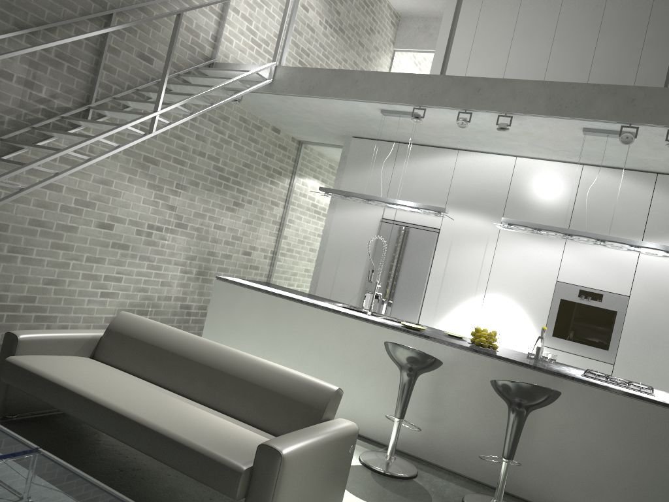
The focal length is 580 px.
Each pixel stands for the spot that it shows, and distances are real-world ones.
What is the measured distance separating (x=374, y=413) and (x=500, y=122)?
2.75 meters

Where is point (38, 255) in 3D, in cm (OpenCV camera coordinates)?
(-270, 4, 528)

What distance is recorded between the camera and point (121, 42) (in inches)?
220

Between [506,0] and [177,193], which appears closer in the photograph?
[177,193]

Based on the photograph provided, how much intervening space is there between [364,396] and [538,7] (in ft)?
22.2

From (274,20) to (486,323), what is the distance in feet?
15.3

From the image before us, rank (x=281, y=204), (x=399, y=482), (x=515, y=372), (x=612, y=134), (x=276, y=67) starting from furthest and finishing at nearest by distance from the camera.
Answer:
(x=281, y=204) > (x=276, y=67) > (x=612, y=134) > (x=515, y=372) > (x=399, y=482)

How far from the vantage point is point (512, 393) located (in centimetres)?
376

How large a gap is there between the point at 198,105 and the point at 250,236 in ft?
6.67

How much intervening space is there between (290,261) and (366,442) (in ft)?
13.1

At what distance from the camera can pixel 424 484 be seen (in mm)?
4120

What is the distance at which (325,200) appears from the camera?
27.1 feet

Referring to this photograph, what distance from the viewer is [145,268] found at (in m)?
6.43

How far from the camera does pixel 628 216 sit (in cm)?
588

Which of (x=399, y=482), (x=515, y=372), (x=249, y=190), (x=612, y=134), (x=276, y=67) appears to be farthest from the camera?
(x=249, y=190)

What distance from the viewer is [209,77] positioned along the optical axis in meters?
6.00

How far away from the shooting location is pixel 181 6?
6.14 m

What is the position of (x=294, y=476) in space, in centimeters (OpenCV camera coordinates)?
(-19, 104, 268)

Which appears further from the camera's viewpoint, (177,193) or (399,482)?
(177,193)

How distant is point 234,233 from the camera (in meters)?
7.68

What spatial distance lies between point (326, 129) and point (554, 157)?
9.19ft

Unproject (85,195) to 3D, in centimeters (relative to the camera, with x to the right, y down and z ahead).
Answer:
(-240, -54, 559)

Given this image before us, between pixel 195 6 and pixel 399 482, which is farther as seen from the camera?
pixel 195 6
